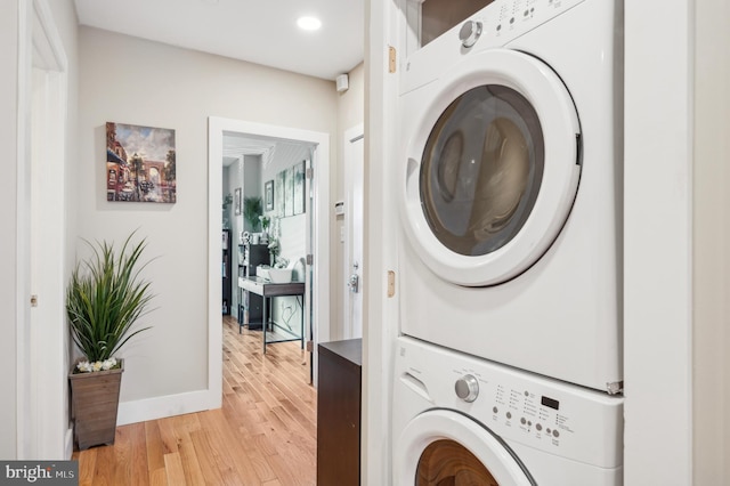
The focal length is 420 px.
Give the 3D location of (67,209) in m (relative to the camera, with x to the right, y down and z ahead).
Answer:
(-1.59, -0.18, 2.23)

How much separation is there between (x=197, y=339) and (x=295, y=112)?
191cm

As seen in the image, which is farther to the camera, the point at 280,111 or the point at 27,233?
the point at 280,111

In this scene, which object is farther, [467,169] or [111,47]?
[111,47]

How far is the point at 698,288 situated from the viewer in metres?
0.66

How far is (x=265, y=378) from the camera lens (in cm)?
368

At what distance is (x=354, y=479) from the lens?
1.50m

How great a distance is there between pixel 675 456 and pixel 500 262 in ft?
1.43

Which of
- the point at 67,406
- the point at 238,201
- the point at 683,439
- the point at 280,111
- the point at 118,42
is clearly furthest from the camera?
the point at 238,201

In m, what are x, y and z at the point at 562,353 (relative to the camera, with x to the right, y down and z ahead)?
(0.39, 0.22, 0.82)

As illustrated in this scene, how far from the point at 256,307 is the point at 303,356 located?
1.64 metres

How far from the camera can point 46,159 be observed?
6.75 feet

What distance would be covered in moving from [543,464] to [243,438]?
2.16m

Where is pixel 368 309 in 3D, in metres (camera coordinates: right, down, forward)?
(0.01, 0.22, 1.38)

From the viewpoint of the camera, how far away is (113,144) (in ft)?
9.00

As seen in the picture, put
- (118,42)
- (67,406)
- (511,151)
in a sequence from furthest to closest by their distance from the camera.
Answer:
(118,42) → (67,406) → (511,151)

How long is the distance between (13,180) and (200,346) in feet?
6.56

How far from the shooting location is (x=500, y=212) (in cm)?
97

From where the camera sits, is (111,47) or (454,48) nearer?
(454,48)

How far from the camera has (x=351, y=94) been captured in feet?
11.0

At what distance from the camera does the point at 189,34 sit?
9.14ft

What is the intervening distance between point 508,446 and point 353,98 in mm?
2938

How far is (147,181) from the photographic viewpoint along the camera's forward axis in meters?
2.84
